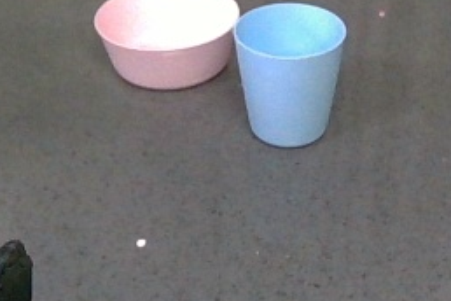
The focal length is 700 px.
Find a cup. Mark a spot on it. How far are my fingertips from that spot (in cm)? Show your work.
Where the fingertips would meet: pixel (313, 257), depth ≈ 10.0 cm
Cup: pixel (287, 41), depth ≈ 50.9 cm
Ahead = object depth - fingertip depth = 50.9 - 10.0 = 40.9 cm
Right of the fingertips ≈ 1.3 cm
Down from the fingertips ≈ -6.6 cm
Total distance = √(ahead² + right² + down²) = √(40.9² + 1.3² + (-6.6)²) = 41.4 cm
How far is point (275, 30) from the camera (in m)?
0.51
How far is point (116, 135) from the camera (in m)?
0.51
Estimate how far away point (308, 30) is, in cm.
50.4
